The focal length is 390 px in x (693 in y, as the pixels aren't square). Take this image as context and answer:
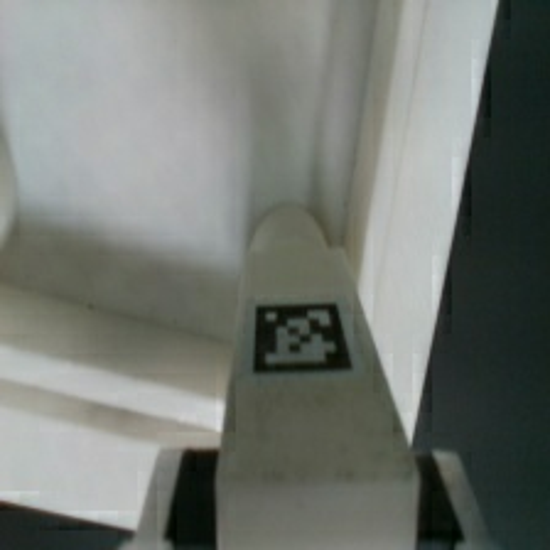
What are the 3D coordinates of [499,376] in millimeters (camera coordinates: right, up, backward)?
(96, -26, -169)

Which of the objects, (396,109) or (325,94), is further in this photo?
(325,94)

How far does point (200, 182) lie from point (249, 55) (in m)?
0.031

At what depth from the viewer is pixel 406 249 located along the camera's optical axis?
0.125 m

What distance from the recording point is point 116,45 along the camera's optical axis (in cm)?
13.3

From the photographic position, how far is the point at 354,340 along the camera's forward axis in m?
0.081

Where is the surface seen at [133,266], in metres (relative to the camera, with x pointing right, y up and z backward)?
(-0.055, 0.001, -0.147)

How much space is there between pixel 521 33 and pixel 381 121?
0.218 feet

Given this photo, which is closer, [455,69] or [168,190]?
[455,69]

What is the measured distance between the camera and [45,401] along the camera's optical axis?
126 millimetres

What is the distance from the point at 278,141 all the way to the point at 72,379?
0.271ft

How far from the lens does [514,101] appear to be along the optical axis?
14.8 cm

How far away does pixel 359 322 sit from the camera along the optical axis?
8.5 centimetres

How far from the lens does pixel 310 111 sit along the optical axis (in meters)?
0.142

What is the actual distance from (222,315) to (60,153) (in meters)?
0.066

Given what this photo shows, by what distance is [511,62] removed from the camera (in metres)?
0.145

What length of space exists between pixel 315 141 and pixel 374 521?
0.097 metres

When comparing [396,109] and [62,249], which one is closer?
[396,109]

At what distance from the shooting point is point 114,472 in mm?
130

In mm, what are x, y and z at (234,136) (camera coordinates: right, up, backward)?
(-16, 28, -141)

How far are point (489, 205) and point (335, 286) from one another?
9.3cm
